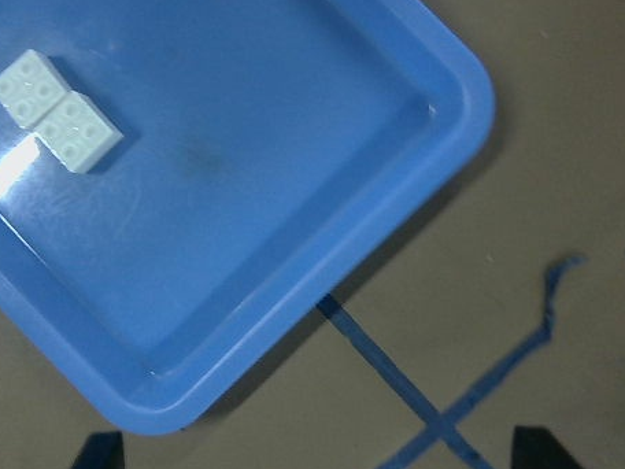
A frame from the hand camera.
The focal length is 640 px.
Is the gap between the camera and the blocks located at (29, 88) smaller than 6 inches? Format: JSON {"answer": false}
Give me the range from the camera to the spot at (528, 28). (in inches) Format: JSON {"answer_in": 13.7}
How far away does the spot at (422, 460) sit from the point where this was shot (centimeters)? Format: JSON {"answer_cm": 36.1}
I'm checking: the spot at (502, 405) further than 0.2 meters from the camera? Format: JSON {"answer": true}
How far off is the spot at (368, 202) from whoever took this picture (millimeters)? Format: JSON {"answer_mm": 339}
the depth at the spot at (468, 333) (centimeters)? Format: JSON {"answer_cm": 35.7}
